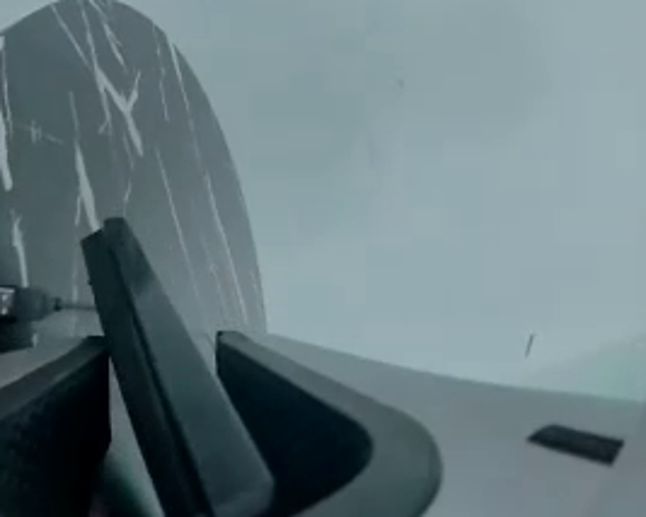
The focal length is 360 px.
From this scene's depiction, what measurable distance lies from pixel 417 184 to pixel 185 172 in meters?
0.569

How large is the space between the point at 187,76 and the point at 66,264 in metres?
0.423

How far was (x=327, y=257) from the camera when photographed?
900mm

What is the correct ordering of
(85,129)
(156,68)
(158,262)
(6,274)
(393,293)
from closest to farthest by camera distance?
(6,274), (85,129), (158,262), (156,68), (393,293)

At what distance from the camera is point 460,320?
1056 millimetres

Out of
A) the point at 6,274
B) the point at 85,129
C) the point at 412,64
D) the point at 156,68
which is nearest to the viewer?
the point at 6,274

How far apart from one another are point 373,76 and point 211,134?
13.90 inches

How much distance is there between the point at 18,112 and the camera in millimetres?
131

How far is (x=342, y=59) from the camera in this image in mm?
674

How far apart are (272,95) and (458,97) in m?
0.389

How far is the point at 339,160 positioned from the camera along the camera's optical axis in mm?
781

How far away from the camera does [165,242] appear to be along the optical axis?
0.325 metres

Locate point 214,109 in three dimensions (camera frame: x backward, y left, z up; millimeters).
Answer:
(-682, 208, 301)

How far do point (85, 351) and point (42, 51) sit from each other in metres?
0.189

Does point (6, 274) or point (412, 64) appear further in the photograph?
point (412, 64)

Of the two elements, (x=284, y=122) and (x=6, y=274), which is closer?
(x=6, y=274)

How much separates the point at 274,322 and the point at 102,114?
80.7 cm

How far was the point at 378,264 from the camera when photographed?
92.7cm

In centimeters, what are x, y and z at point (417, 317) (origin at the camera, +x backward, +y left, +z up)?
(-103.1, -24.5, -15.4)

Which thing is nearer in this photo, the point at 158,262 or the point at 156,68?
the point at 158,262

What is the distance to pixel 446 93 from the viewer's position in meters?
0.741

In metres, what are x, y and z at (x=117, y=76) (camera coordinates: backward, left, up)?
(-0.249, 0.167, 0.154)

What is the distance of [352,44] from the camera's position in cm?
66.3
